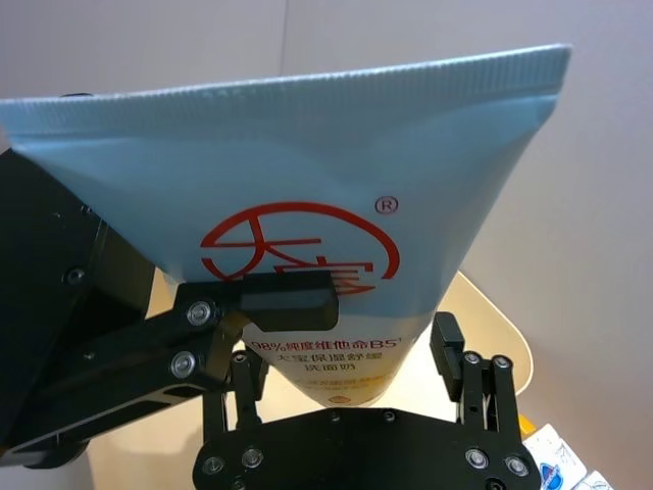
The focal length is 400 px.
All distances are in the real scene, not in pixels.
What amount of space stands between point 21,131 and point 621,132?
0.317 metres

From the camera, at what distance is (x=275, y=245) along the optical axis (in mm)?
75

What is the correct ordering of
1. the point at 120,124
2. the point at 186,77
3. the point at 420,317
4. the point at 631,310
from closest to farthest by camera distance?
the point at 120,124 → the point at 420,317 → the point at 631,310 → the point at 186,77

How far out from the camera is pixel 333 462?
0.108 m

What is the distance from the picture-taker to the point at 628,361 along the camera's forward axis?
29.1 centimetres

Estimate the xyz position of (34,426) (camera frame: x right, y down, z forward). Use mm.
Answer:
(-56, 34, 75)

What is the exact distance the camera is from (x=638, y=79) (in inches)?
9.68

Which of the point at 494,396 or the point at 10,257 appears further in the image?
the point at 494,396

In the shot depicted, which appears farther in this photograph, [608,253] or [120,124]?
[608,253]

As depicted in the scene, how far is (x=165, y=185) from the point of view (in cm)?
6.4

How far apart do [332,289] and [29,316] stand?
2.40 inches

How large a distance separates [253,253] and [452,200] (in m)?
0.038

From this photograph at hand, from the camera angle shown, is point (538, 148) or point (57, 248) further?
point (538, 148)

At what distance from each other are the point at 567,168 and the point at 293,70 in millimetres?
478

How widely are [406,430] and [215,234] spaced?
3.27 inches

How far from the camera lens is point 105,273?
88mm

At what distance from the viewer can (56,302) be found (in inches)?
3.18

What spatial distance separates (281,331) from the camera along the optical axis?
0.093m

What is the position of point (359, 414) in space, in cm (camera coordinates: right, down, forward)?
(0.9, 5.1, 12.1)

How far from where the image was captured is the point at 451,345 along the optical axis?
0.508 ft

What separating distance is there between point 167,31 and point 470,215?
643mm

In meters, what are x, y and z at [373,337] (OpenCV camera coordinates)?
(0.012, 0.025, 0.107)

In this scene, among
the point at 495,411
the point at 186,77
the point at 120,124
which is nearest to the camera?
the point at 120,124
